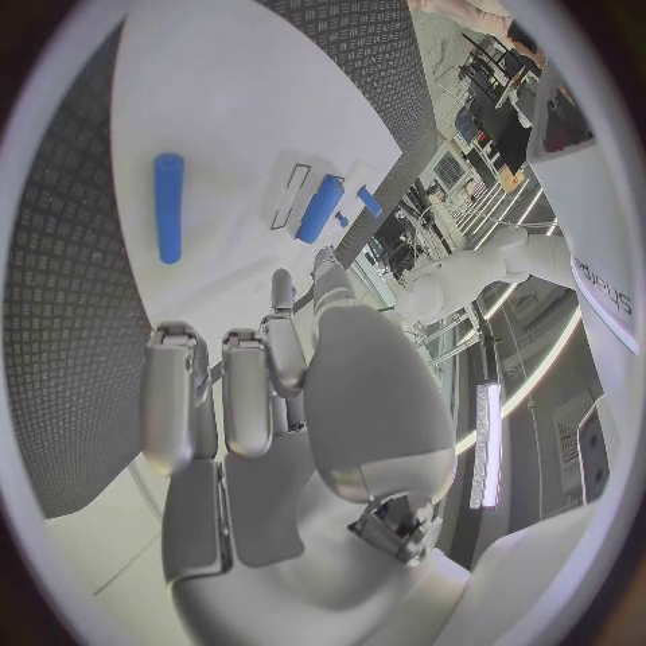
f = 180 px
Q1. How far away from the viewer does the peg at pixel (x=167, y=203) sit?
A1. 2.5 inches

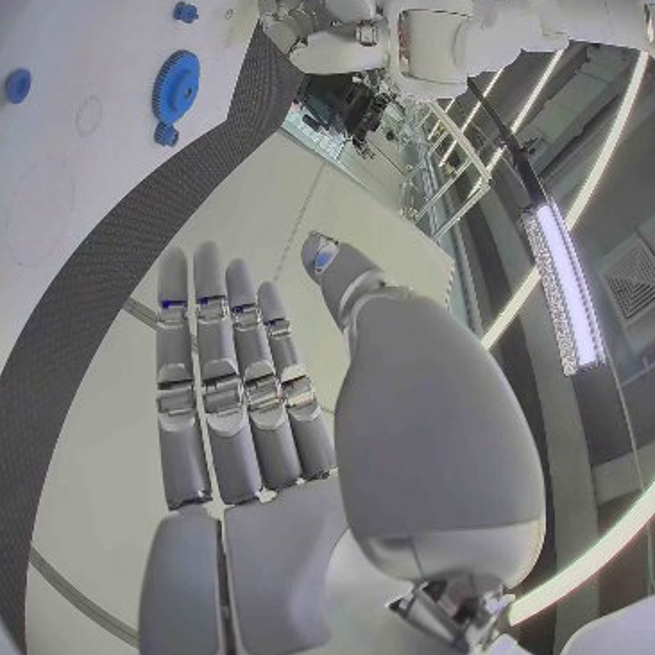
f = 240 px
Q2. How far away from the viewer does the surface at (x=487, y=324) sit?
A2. 75.6 inches

